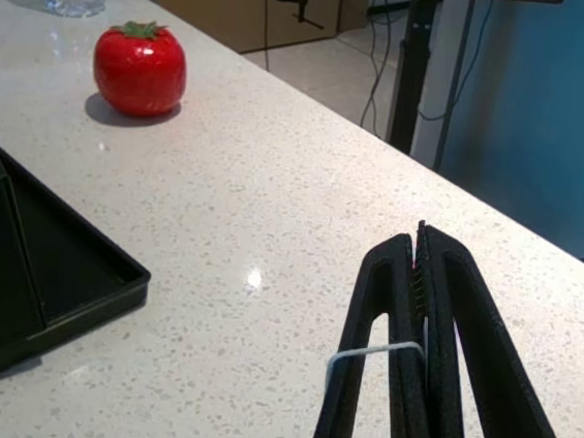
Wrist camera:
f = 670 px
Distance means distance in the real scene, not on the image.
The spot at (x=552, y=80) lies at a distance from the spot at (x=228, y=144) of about 123.5 cm.
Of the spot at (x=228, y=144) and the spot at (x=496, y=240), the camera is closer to the spot at (x=496, y=240).
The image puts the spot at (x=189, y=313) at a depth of 39.8 cm.
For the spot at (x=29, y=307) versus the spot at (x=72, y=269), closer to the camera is the spot at (x=29, y=307).
